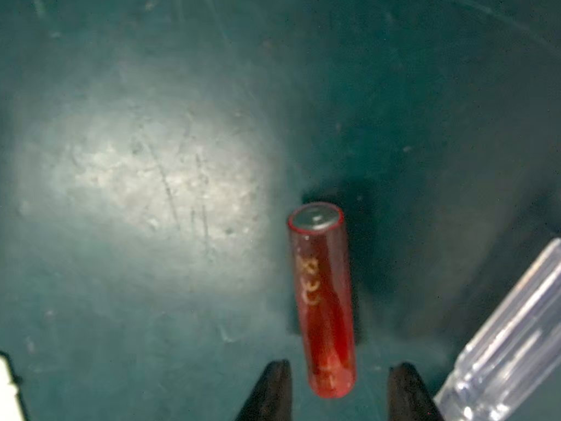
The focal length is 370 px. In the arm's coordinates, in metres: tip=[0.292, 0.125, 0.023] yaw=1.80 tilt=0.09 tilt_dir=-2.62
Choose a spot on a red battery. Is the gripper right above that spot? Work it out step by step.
Red battery: pixel (321, 298)
Spot straight below the gripper: (330, 376)
Gap right in the picture ≈ -0.002 m
Gap up in the picture ≈ 0.023 m
Picture right, in the arm's axes = (cos(yaw), sin(yaw)) = (cos(1.80), sin(1.80)) = (-0.227, 0.974)
Picture up, in the arm's axes = (-sin(yaw), cos(yaw)) = (-0.974, -0.227)
Move = gap right × picture right + gap up × picture up = -0.002 × (-0.227, 0.974) + 0.023 × (-0.974, -0.227) = (-0.022, -0.007) m
New position = tip + move = (0.292, 0.125) + (-0.022, -0.007) = (0.270, 0.118) m
Distance to move = √((-0.022)² + (-0.007)²) = 0.023 m
Lined up (within 0.02 m)? 0.023 ≥ 0.02, so no
